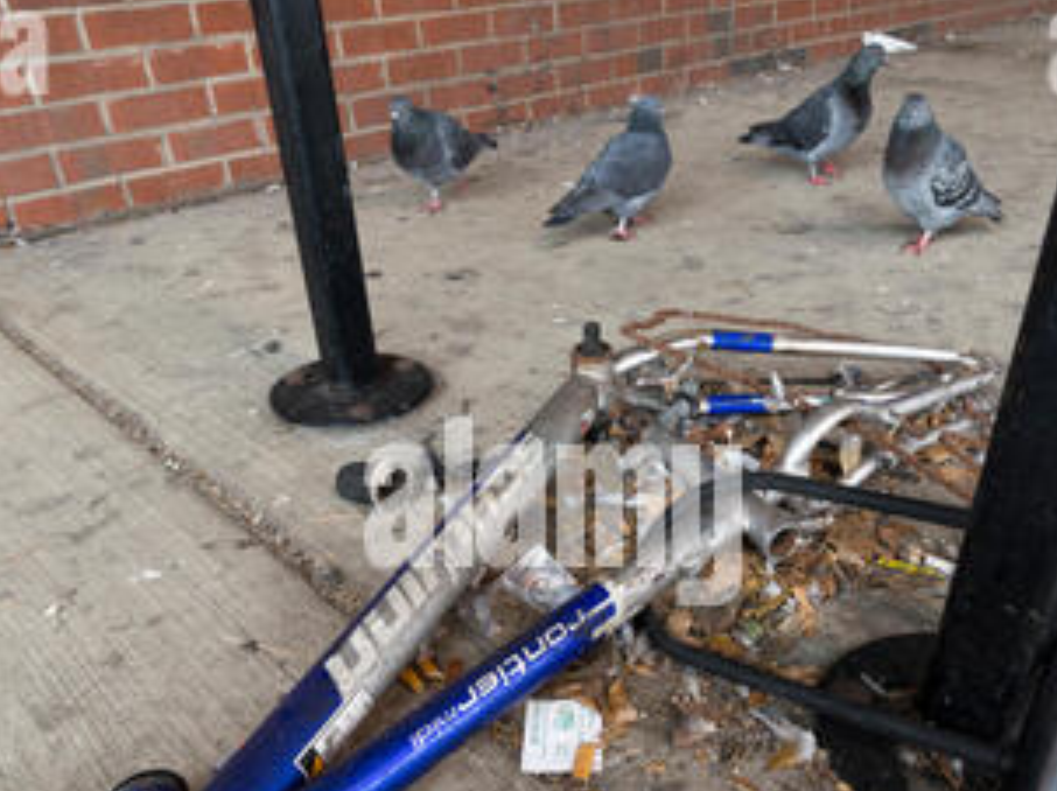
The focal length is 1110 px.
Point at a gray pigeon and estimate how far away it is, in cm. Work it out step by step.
Location: (932, 176)
Edge pixels: (901, 106), (953, 222)
Size in pixels = sqrt((953 - 901)^2 + (222 - 106)^2) = 127 px
True size: about 19.7 cm
Depth = focal length * true size / size in pixels = 1110 * 19.7 / 127 = 172.2 cm
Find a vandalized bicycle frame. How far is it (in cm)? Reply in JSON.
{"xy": [344, 684], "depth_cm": 86.0}
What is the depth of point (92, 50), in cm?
198.1
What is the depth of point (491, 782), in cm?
85.3
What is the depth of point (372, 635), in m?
0.899
